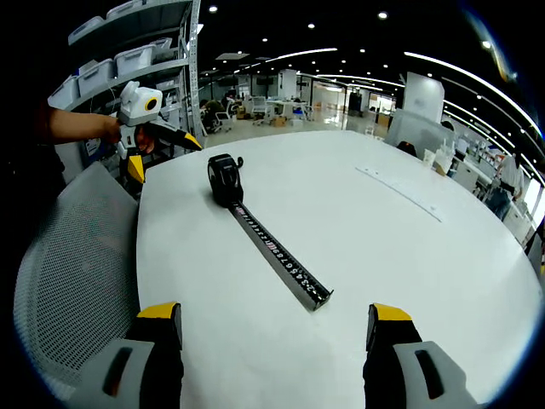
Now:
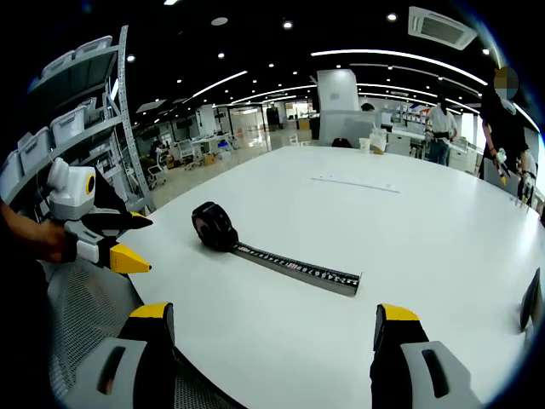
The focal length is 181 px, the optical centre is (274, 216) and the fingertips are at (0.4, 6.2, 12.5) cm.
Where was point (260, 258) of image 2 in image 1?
[248, 225]
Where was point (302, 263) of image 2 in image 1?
[282, 248]
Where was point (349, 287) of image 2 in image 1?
[311, 299]
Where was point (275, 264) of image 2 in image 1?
[258, 237]
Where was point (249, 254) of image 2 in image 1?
[242, 217]
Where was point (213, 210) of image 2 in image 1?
[224, 162]
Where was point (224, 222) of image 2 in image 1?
[229, 176]
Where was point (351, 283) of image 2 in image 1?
[316, 296]
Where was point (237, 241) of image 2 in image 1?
[239, 201]
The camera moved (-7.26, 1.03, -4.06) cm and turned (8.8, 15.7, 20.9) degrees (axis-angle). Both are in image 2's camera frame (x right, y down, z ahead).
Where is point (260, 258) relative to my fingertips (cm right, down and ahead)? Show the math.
Same point in image 1: (248, 225)
Lens distortion: small
Without the rotation = (248, 225) rotated by (-8.8, -15.7, -20.9) degrees = (205, 274)
Disparity in x = 205 − 260 = -55 px
Pixels from centre = 205 − 274 = -69 px
Depth = (focal length × move right − pixels from centre × move ahead) ÷ disparity = (181 × (-7.26) − (-69) × (-4.06)) ÷ (-55) = (-1314.06 − 280.14) ÷ (-55) = -1594.2 ÷ (-55) = 29.0 cm
Right of the camera ≈ -2.4 cm
Down from the camera ≈ 6.9 cm
Offset = (right, down, depth) − fingertips = (-2.4, 6.9, 29.0) − (0.4, 6.2, 12.5) = (-2.8, 0.7, 16.5) cm
Between the fingers? no
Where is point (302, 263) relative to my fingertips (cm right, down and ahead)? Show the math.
Same point in image 1: (282, 248)
Lens distortion: small
Without the rotation = (282, 248) rotated by (-8.8, -15.7, -20.9) degrees = (249, 282)
Disparity in x = 249 − 302 = -53 px
Pixels from centre = 249 − 274 = -25 px
Depth = (focal length × move right − pixels from centre × move ahead) ÷ disparity = (181 × (-7.26) − (-25) × (-4.06)) ÷ (-53) = (-1314.06 − 101.5) ÷ (-53) = -1415.56 ÷ (-53) = 26.7 cm
Right of the camera ≈ 4.3 cm
Down from the camera ≈ 7.2 cm
Offset = (right, down, depth) − fingertips = (4.3, 7.2, 26.7) − (0.4, 6.2, 12.5) = (3.9, 1.0, 14.2) cm
Between the fingers? no
